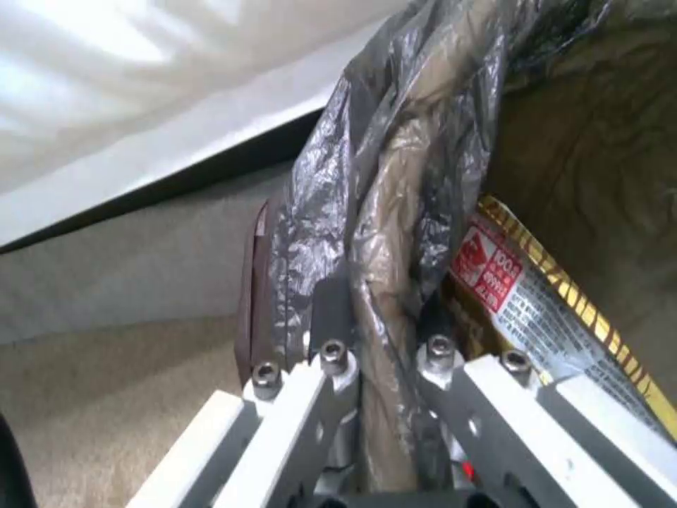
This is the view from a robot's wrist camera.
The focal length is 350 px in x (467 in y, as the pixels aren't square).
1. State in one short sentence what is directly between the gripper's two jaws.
A twisted length of thin, see-through dark plastic is between the jaws.
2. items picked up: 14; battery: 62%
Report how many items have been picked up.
14 items
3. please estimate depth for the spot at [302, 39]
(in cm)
Maybe 27 cm.
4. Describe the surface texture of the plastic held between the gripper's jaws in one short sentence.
It is shiny, crinkled and wrinkled.
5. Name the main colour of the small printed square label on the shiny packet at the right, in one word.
Red
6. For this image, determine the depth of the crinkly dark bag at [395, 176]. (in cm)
Its depth is about 11 cm.
